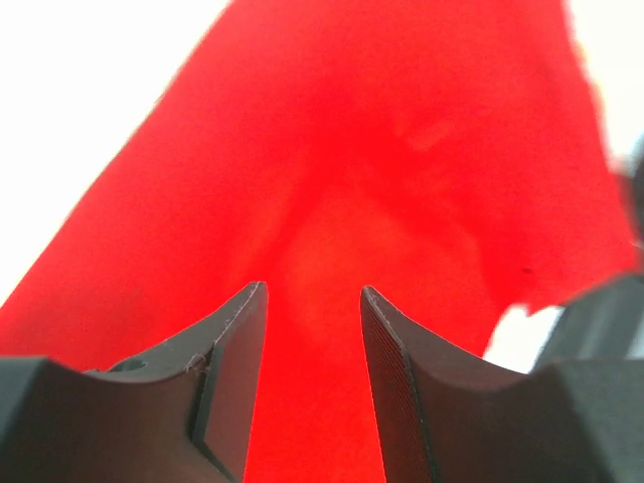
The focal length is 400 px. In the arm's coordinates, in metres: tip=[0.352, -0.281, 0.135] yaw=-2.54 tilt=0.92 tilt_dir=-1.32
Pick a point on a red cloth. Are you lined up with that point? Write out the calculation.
Red cloth: at (406, 148)
Going straight down, the gripper lands at: (241, 267)
Gap right in the picture ~ 0.125 m
Gap up in the picture ~ 0.085 m
Picture right, in the arm's axes = (cos(yaw), sin(yaw)) = (cos(-2.54), sin(-2.54)) = (-0.824, -0.566)
Picture up, in the arm's axes = (-sin(yaw), cos(yaw)) = (0.566, -0.824)
Move = gap right * picture right + gap up * picture up = 0.125 * (-0.824, -0.566) + 0.085 * (0.566, -0.824) = (-0.055, -0.141) m
New position = tip + move = (0.352, -0.281) + (-0.055, -0.141) = (0.297, -0.422) m
Distance to move = sqrt((-0.055)**2 + (-0.141)**2) = 0.151 m
Lined up (within 0.02 m)? 0.151 >= 0.02, so no
